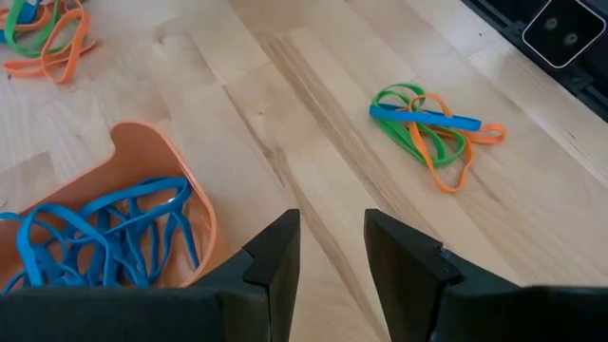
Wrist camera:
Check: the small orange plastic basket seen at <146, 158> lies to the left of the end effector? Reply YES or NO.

YES

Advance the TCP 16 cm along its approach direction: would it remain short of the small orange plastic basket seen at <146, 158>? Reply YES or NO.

NO

